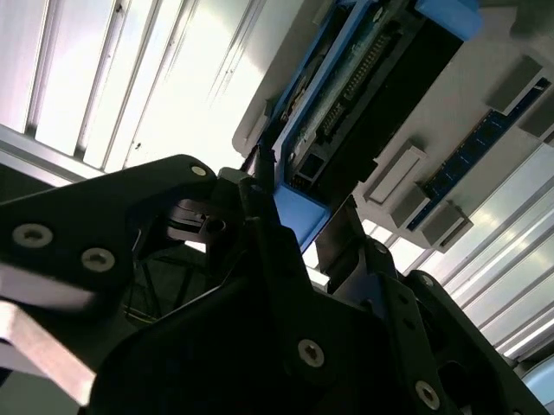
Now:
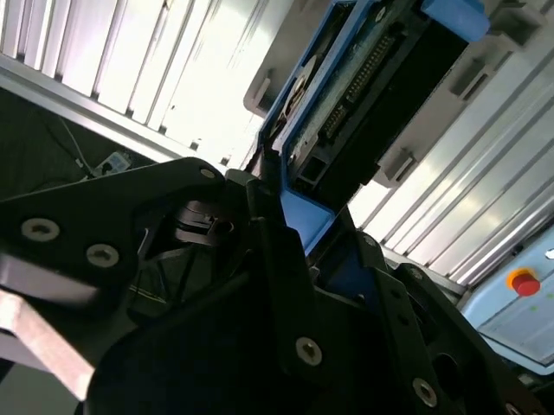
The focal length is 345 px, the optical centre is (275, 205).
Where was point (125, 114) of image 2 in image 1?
[73, 156]
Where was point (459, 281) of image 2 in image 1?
[508, 352]
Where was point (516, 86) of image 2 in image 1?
out of view
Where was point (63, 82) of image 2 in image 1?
out of view
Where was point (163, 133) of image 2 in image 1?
hidden
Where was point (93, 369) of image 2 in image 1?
on the gripper
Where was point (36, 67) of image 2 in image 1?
out of view
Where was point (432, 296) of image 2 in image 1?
on the gripper
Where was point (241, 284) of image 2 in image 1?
on the gripper
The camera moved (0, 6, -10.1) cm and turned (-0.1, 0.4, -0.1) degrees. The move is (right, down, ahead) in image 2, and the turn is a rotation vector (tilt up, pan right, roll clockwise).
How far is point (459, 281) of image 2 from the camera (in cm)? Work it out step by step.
In image 1: (508, 352)
Lens distortion: small
With the camera's turn undone = (508, 352) rotated by (0.1, -0.4, 0.1) degrees = (504, 351)
Parallax in y = 351 - 281 = 70 px
Pixels from centre = 351 - 205 = 146 px
Depth = (focal length * move down - pixels from centre * move ahead) / parallax = (345 * 6 - 146 * (-10.1)) / 70 = (2070 - (-1474.6)) / 70 = 3544.6 / 70 = 50.6 cm
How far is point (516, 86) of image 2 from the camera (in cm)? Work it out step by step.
In image 1: out of view, so can't triangulate
Depth ~ 36.3 cm
